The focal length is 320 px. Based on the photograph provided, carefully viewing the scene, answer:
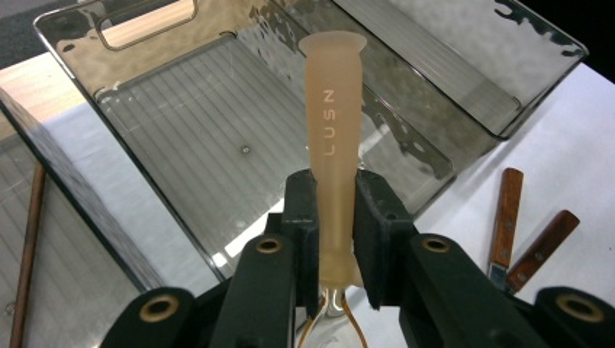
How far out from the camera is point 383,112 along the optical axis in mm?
221

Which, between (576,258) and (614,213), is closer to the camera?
(576,258)

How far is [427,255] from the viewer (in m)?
0.061

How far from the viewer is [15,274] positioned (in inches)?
8.14

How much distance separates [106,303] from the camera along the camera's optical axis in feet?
0.676

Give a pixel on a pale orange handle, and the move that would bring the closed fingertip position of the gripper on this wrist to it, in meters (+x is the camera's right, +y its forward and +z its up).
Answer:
(332, 137), offset (-0.003, -0.032, 0.017)

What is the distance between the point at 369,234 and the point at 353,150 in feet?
0.075

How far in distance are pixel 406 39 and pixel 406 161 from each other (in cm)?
19.8

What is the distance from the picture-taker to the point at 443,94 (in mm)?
228

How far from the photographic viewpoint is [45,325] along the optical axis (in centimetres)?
19.7

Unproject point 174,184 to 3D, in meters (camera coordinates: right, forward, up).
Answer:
(-0.105, 0.248, -0.008)

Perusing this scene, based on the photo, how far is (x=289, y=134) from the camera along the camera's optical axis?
284 millimetres

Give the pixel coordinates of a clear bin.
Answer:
(180, 167)

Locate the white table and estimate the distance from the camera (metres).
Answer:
[551, 145], 0.320 metres

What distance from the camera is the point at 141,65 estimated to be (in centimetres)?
28.7

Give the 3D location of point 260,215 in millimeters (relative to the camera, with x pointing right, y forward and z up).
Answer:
(-37, 247, -32)

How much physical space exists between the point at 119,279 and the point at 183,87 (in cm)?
17.1

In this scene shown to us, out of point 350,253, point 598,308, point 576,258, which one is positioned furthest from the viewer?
point 576,258

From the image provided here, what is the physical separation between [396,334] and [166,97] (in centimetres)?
27.2

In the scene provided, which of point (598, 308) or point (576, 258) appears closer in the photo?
point (598, 308)
